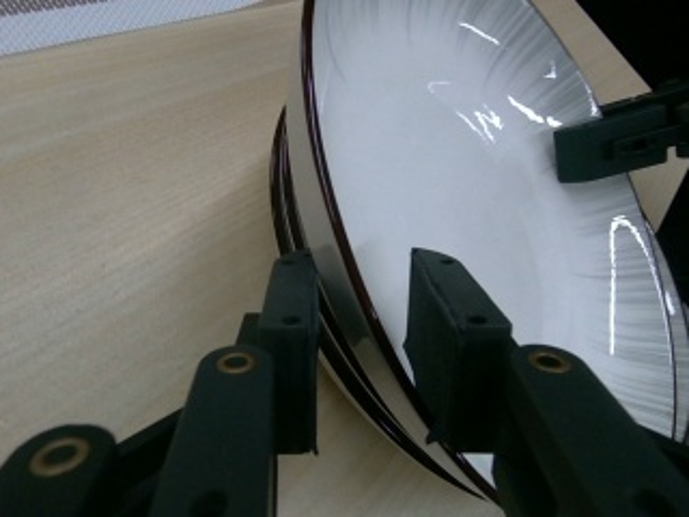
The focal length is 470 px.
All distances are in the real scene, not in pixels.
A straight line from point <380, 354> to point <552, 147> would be 7 inches long.
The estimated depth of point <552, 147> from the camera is 9 inches.
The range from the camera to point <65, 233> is 5 inches.
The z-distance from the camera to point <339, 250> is 3 inches.
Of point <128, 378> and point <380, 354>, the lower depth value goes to point <380, 354>.
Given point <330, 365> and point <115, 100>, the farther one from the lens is point <115, 100>.
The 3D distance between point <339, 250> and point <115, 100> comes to 4 inches.
